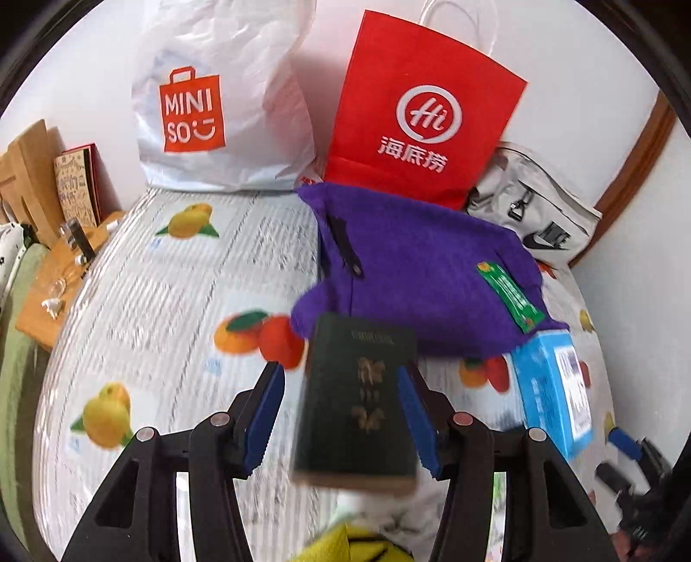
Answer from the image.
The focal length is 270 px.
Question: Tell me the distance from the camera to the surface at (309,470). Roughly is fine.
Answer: 5 inches.

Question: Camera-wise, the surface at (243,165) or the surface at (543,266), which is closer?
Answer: The surface at (243,165).

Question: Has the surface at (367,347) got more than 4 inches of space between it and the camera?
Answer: Yes.

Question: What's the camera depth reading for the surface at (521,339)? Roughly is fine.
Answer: 10 inches.

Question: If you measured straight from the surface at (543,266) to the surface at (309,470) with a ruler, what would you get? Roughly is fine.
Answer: 22 inches.

